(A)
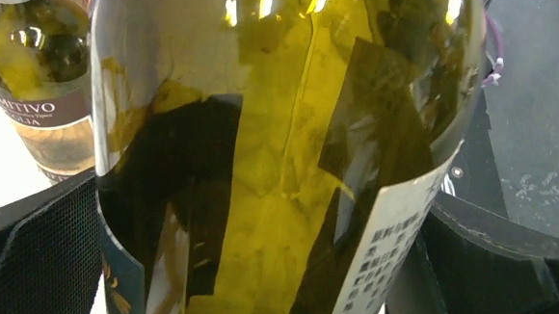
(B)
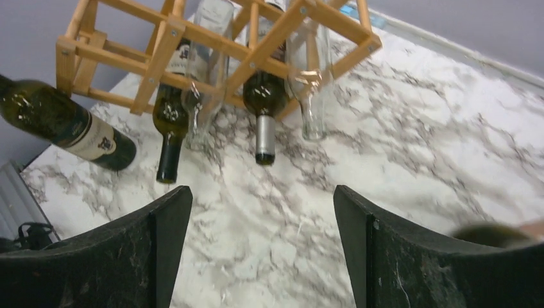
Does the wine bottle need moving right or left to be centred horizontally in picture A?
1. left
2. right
2. right
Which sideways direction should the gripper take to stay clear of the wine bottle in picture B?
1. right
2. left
1. right
